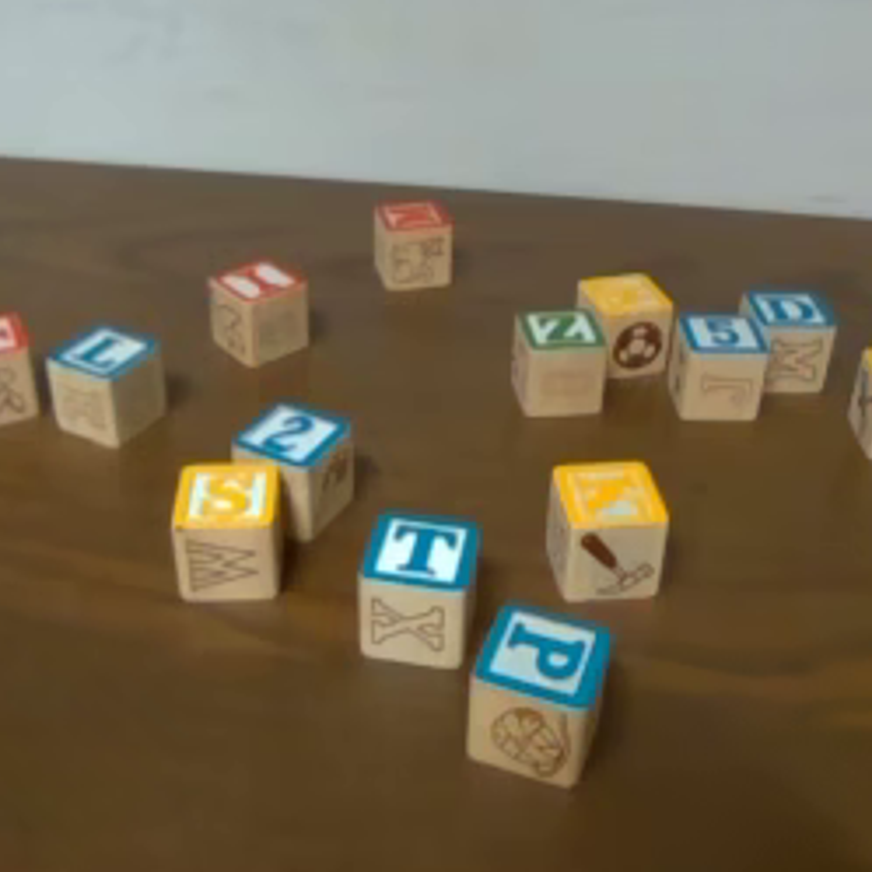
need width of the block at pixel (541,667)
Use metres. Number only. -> 0.031
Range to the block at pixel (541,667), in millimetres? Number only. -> 281
